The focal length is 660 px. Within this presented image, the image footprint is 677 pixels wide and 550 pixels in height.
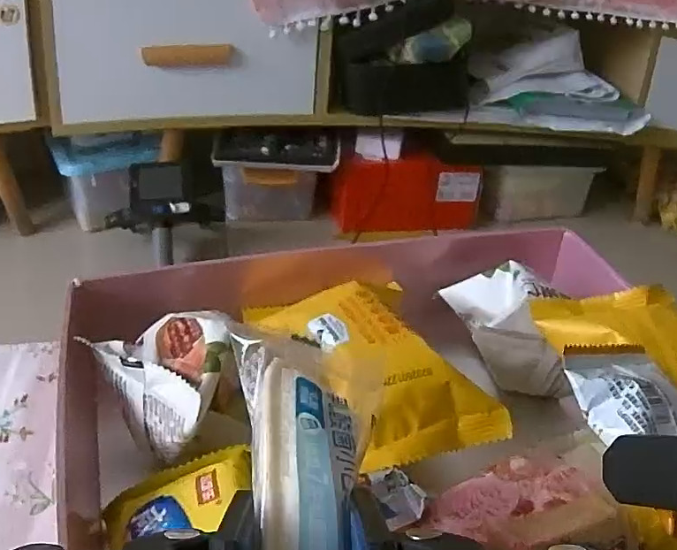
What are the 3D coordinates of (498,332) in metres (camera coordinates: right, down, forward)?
(0.064, 0.022, 0.258)

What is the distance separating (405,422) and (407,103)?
77.3 centimetres

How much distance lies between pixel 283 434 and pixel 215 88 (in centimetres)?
80.8

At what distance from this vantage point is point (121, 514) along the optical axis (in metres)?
0.196

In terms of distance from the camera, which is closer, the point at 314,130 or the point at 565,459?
the point at 565,459

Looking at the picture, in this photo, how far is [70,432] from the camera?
0.202 meters

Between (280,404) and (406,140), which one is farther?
(406,140)

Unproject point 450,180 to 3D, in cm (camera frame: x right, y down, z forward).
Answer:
(17.6, -15.0, 102.3)

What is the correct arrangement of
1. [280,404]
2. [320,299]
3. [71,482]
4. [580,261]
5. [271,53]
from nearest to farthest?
[280,404]
[71,482]
[320,299]
[580,261]
[271,53]

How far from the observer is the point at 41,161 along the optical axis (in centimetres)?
98.1

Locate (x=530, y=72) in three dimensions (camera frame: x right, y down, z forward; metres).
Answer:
(0.301, -0.321, 0.972)

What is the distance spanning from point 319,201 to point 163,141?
278mm

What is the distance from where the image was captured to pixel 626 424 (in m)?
0.167

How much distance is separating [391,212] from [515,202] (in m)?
0.228

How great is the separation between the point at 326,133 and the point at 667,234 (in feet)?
2.247

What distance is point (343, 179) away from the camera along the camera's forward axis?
1006 mm

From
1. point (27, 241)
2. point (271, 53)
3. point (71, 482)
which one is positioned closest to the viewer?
point (71, 482)

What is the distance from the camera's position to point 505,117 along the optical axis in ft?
3.131

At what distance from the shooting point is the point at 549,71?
97.9cm

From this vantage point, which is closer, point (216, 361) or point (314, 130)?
point (216, 361)

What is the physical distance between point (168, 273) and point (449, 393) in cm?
13.1

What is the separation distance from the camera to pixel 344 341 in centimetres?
23.5

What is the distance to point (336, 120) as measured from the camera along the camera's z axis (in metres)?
0.936
